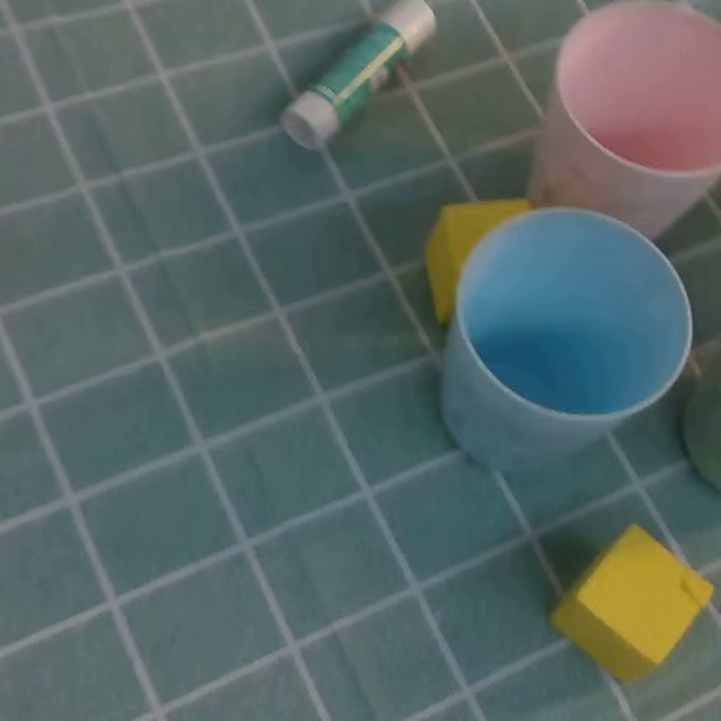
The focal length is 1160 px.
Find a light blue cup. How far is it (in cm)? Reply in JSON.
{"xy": [570, 336], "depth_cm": 42.7}
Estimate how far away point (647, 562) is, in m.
0.39
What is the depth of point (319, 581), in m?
0.41
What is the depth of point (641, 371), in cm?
38.9
